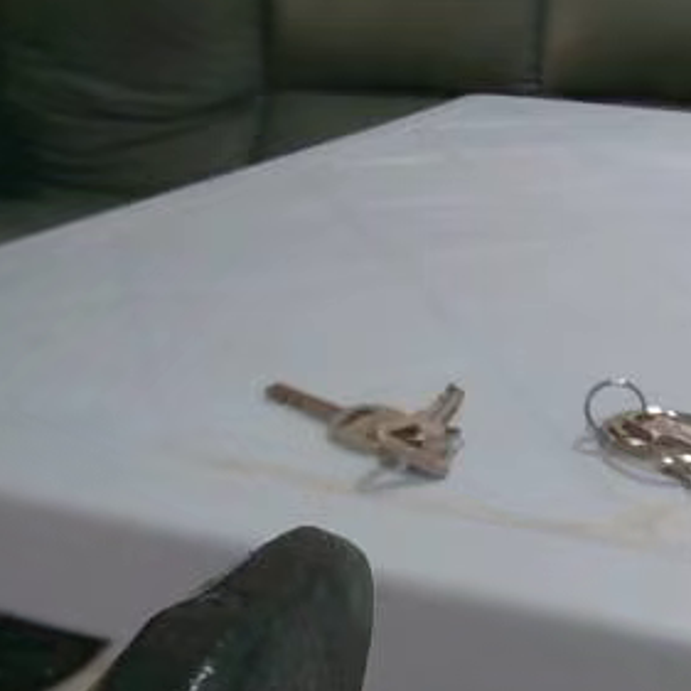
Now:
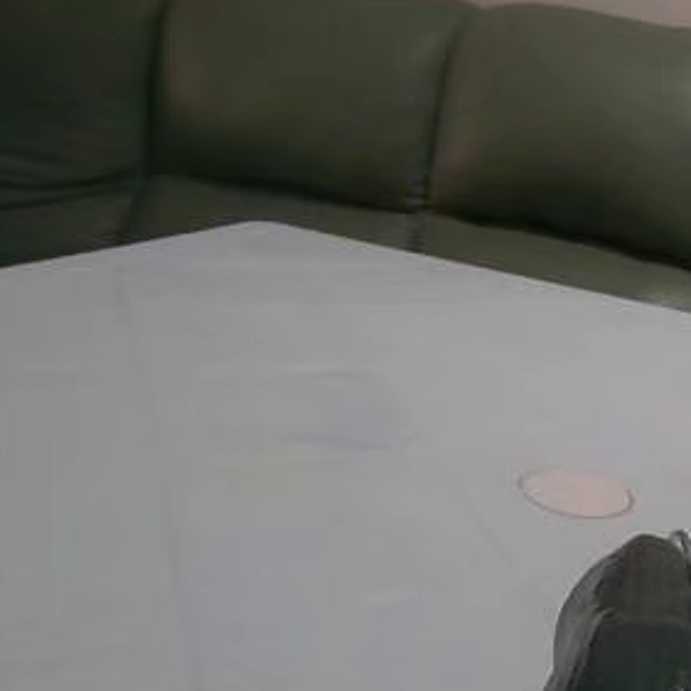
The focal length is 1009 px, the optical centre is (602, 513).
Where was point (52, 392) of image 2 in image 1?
[470, 203]
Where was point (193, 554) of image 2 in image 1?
[671, 277]
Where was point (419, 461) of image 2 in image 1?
out of view
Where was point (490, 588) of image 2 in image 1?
out of view
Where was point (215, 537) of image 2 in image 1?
[675, 268]
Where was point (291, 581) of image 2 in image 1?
out of view
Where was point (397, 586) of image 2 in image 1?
out of view
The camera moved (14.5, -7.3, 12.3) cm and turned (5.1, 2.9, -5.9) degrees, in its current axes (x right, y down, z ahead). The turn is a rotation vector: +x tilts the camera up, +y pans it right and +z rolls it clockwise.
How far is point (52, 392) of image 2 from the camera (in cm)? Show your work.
In image 1: (470, 203)
Lens distortion: small
Without the rotation = (470, 203) rotated by (-5.1, -2.9, 5.9) degrees = (449, 283)
Parallax in x = 449 - 52 = 397 px
Pixels from centre = 449 - 602 = -153 px
Depth = (focal length * move right - pixels from centre * move ahead) / parallax = (1009 * 14.5 - (-153) * 12.3) / 397 = (14630.5 - (-1881.9)) / 397 = 16512.4 / 397 = 41.6 cm
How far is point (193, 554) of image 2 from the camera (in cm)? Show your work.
In image 1: (671, 277)
Lens distortion: small
Without the rotation = (671, 277) rotated by (-5.1, -2.9, 5.9) degrees = (638, 376)
Parallax in x = 638 - 193 = 445 px
Pixels from centre = 638 - 602 = 36 px
Depth = (focal length * move right - pixels from centre * move ahead) / parallax = (1009 * 14.5 - 36 * 12.3) / 445 = (14630.5 - 442.8) / 445 = 14187.7 / 445 = 31.9 cm
